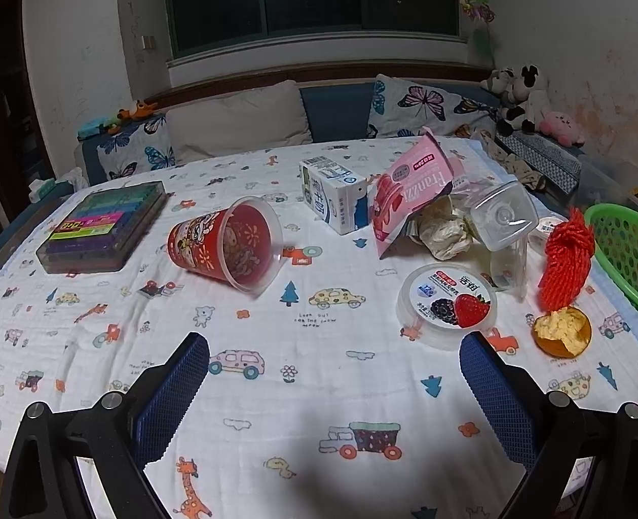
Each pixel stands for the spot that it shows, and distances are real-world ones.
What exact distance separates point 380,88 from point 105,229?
1.203m

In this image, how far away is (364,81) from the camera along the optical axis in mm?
1351

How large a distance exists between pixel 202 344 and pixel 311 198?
0.329 meters

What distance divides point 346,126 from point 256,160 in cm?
81.0

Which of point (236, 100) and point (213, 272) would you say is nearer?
point (213, 272)

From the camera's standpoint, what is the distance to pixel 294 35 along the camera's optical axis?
1630 mm

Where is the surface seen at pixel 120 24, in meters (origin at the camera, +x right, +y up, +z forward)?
(-1.052, 1.190, 1.015)

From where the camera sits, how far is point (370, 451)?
175 mm

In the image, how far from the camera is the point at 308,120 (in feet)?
4.203

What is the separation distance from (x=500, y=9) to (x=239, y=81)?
1.550 metres

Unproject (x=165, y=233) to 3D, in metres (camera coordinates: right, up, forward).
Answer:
(-0.230, 0.037, 0.427)

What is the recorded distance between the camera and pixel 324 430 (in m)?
0.191

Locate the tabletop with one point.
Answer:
(282, 410)

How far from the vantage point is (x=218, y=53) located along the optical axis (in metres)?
1.634

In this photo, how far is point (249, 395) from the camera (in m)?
0.218

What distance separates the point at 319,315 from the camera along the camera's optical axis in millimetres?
278

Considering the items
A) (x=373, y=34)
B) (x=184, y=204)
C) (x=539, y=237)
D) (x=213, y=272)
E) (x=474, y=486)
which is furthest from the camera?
(x=373, y=34)

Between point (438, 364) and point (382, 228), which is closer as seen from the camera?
point (438, 364)
